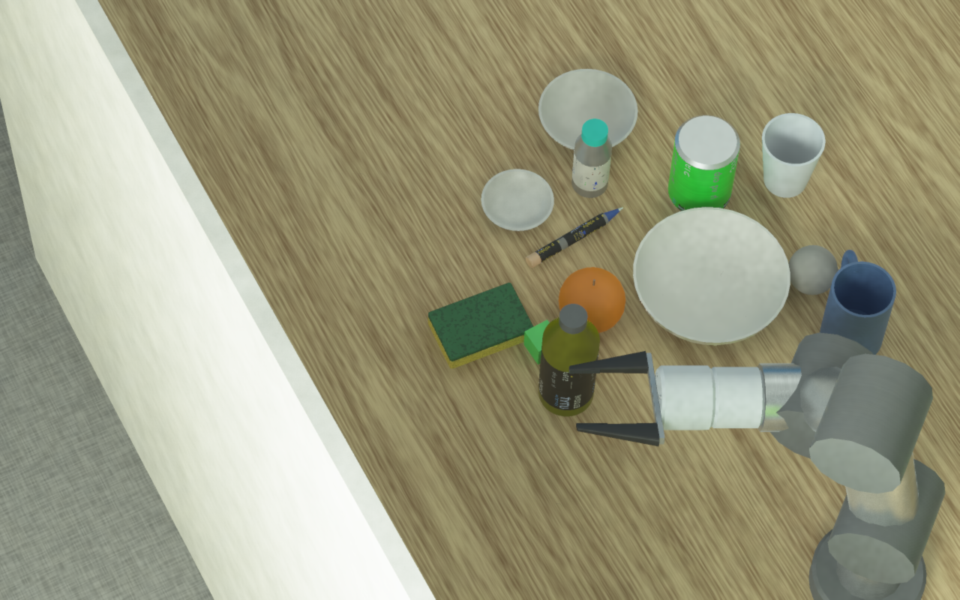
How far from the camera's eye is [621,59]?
3.428m

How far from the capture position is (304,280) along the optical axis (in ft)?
10.714

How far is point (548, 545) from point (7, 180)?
128.1 centimetres

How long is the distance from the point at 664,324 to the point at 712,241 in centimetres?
14.8

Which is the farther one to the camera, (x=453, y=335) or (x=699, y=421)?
(x=453, y=335)

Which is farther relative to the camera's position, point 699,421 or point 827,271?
point 827,271

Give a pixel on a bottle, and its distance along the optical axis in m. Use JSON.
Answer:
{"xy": [592, 160], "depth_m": 3.261}

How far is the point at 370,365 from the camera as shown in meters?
3.212

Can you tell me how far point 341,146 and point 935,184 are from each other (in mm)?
697

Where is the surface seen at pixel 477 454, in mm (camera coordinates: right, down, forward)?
(-3, 170, 3159)

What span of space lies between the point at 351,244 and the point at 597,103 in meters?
0.348

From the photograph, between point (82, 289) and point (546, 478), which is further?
point (82, 289)

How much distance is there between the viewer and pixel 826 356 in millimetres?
3004

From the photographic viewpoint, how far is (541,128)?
3.376 m

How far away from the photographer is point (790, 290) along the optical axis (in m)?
3.272

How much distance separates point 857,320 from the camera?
3143 mm

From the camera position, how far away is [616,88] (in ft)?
11.090

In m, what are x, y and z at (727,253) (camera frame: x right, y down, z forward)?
(0.284, -0.054, 3.284)

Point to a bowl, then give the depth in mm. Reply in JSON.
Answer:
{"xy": [517, 199], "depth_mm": 3321}
